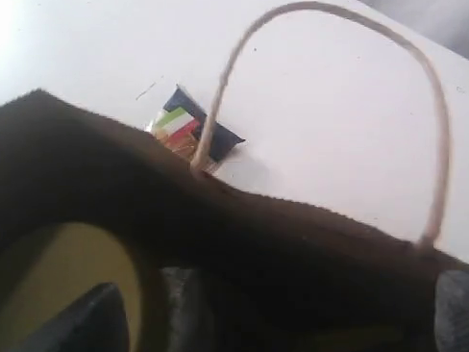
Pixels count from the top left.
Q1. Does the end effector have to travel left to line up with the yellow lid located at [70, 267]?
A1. Yep.

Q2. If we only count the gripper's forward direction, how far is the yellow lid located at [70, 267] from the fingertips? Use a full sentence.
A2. The forward offset of the yellow lid located at [70, 267] from the gripper's fingertips along the tool axis is 6.0cm.

